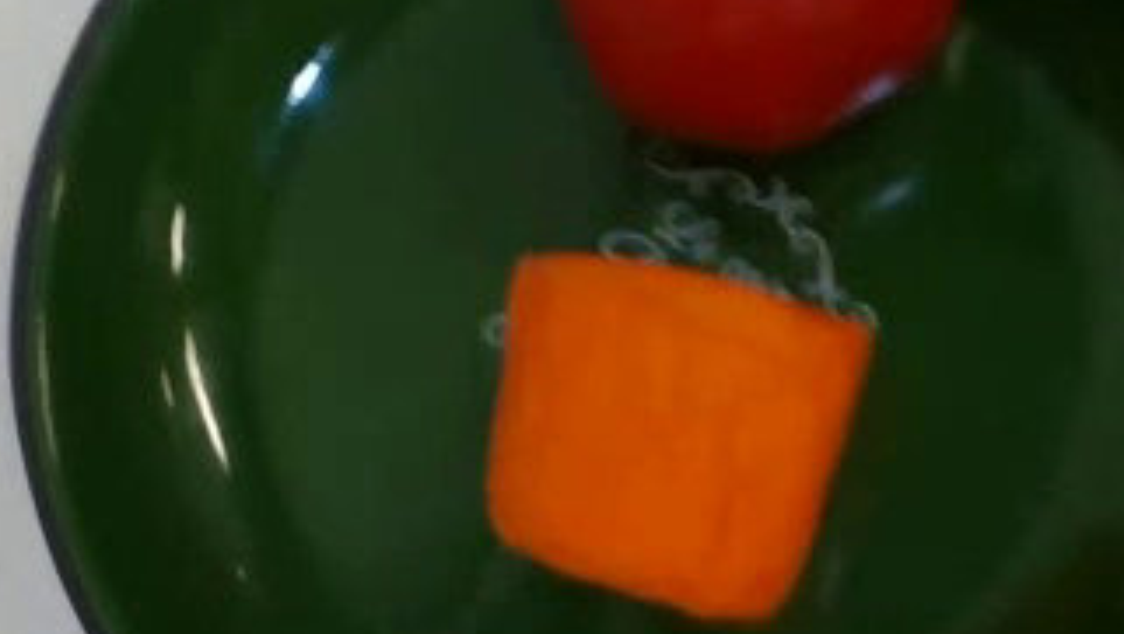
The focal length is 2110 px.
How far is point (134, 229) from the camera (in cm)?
39.7
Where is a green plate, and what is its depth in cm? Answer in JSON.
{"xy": [327, 110], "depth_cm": 40.6}
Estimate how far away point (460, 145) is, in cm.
40.1
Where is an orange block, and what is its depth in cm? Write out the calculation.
Location: (677, 401)
Edges: (502, 381), (829, 485)
Span in pixels = sqrt((829 - 502)**2 + (485 - 381)**2) = 343 px
True span ~ 5.4 cm
Depth = focal length * true span / span in pixels = 2110 * 5.4 / 343 = 33.2 cm
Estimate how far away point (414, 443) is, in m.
0.389
